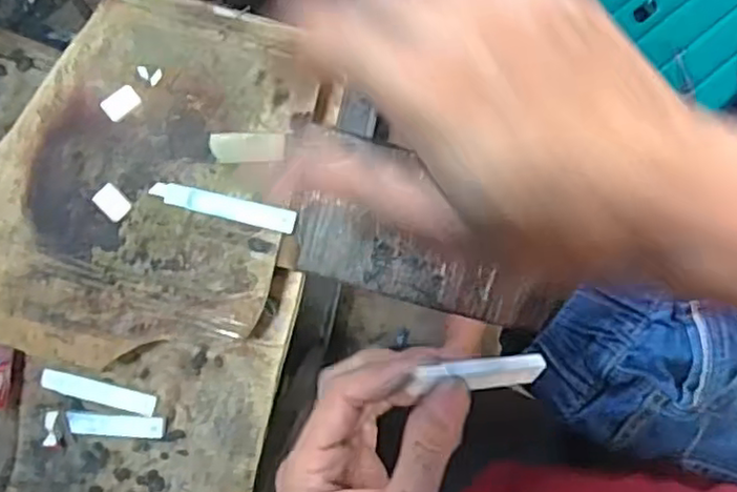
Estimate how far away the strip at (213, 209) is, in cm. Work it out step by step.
Opposite edges: (149, 188), (295, 225)
Real span ≈ 9.5 cm
Span in the image = √((295 - 149)² + (225 - 188)²) = 151 px
Focal length ≈ 680 px
Distance from the camera = focal length × real span / span in the image = 680 × 9.5 / 151 = 42.8 cm
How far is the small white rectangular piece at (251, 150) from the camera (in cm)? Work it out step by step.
Opposite edges: (208, 147), (285, 147)
Real span ≈ 5.0 cm
Span in the image = 285 - 208 = 77 px
Distance from the camera = focal length × real span / span in the image = 680 × 5.0 / 77 = 44.2 cm
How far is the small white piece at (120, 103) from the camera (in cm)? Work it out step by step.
Opposite edges: (105, 115), (136, 91)
Real span ≈ 2.5 cm
Span in the image = √((136 - 105)² + (115 - 91)²) = 39 px
Distance from the camera = focal length × real span / span in the image = 680 × 2.5 / 39 = 43.6 cm
